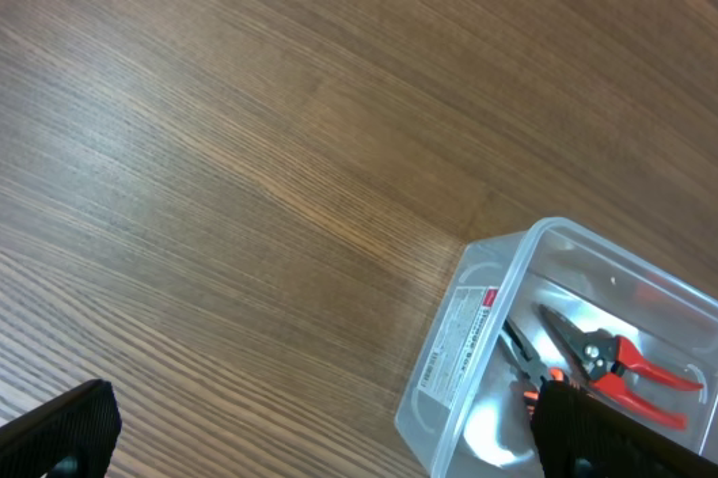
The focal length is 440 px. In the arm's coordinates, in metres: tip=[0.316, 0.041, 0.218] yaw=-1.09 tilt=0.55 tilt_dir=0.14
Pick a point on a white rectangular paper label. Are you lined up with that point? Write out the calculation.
White rectangular paper label: pixel (471, 303)
Where the gripper would land: (262, 308)
Offset right in the picture ≈ 0.137 m
Offset up in the picture ≈ 0.007 m
Picture right, in the arm's axes = (cos(yaw), sin(yaw)) = (cos(-1.09), sin(-1.09)) = (0.462, -0.887)
Picture up, in the arm's axes = (-sin(yaw), cos(yaw)) = (0.887, 0.462)
Move = offset right × picture right + offset up × picture up = 0.137 × (0.462, -0.887) + 0.007 × (0.887, 0.462) = (0.070, -0.118) m
Goal = tip + move = (0.316, 0.041) + (0.070, -0.118) = (0.386, -0.077) m
Length of the move = √(0.070² + (-0.118)²) = 0.137 m
Lined up (within 0.02 m)? 0.137 ≥ 0.02, so no
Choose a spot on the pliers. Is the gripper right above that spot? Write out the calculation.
Pliers: pixel (607, 355)
Where the gripper would land: (262, 308)
Offset right in the picture ≈ 0.285 m
Offset up in the picture ≈ -0.039 m
Picture right, in the arm's axes = (cos(yaw), sin(yaw)) = (cos(-1.09), sin(-1.09)) = (0.462, -0.887)
Picture up, in the arm's axes = (-sin(yaw), cos(yaw)) = (0.887, 0.462)
Move = offset right × picture right + offset up × picture up = 0.285 × (0.462, -0.887) + (-0.039) × (0.887, 0.462) = (0.097, -0.271) m
Goal = tip + move = (0.316, 0.041) + (0.097, -0.271) = (0.413, -0.230) m
Length of the move = √(0.097² + (-0.271)²) = 0.288 m
Lined up (within 0.02 m)? 0.288 ≥ 0.02, so no
